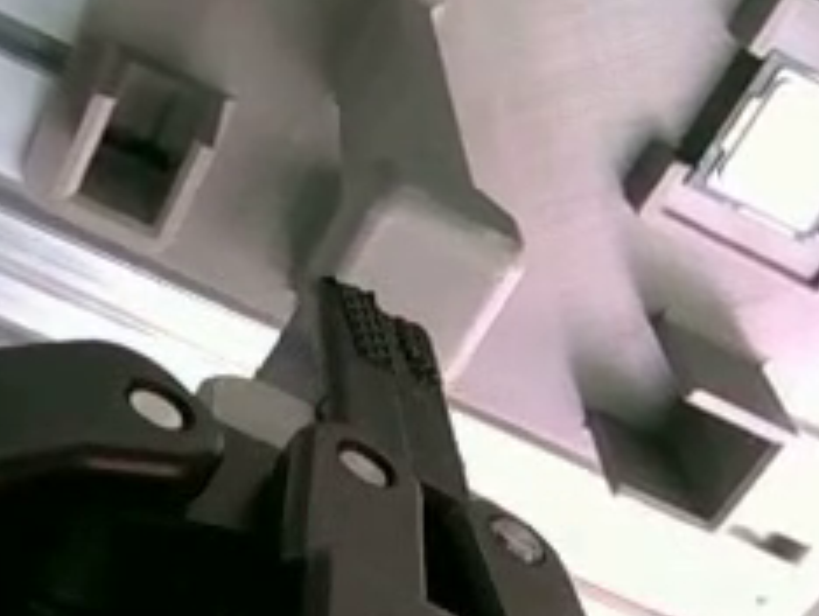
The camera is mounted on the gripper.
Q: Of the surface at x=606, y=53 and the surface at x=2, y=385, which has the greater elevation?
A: It's the surface at x=2, y=385.
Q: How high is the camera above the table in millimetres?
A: It's 344 millimeters up.
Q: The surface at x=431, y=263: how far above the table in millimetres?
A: Its height is 143 millimeters.
